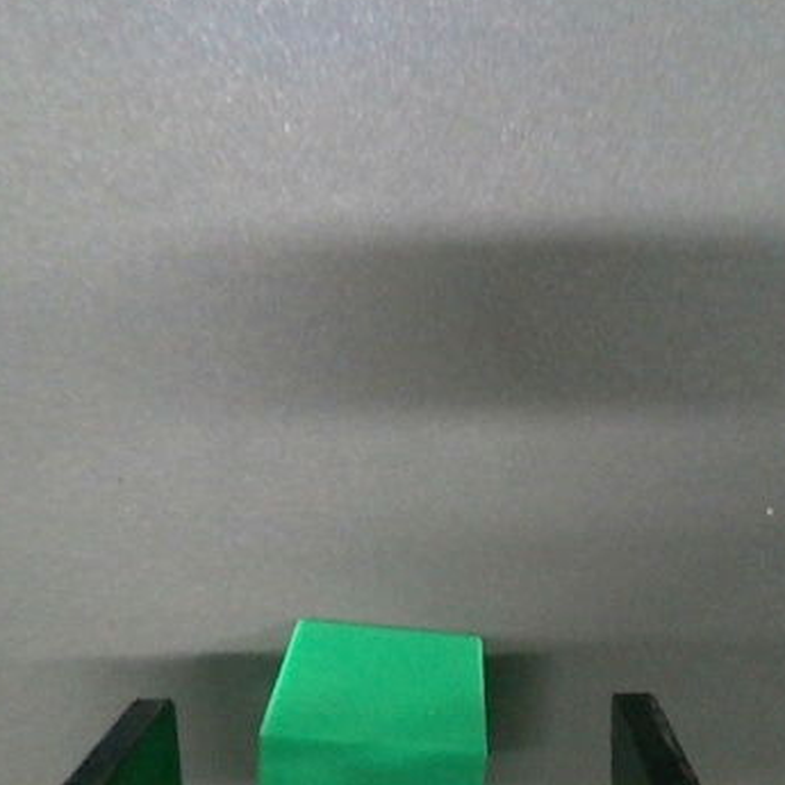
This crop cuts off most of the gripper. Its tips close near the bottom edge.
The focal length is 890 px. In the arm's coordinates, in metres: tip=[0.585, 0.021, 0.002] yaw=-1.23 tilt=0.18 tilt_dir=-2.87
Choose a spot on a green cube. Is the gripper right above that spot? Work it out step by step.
Green cube: pixel (372, 772)
Spot straight below the gripper: (397, 766)
Gap right in the image ≈ -0.001 m
Gap up in the image ≈ 0.019 m
Image right, in the arm's axes = (cos(yaw), sin(yaw)) = (cos(-1.23), sin(-1.23)) = (0.334, -0.942)
Image up, in the arm's axes = (-sin(yaw), cos(yaw)) = (0.942, 0.334)
Move = gap right × image right + gap up × image up = -0.001 × (0.334, -0.942) + 0.019 × (0.942, 0.334) = (0.018, 0.007) m
Goal = tip + move = (0.585, 0.021) + (0.018, 0.007) = (0.603, 0.028) m
Distance to move = √(0.018² + 0.007²) = 0.019 m
Lined up (within 0.02 m)? 0.019 < 0.02, so yes
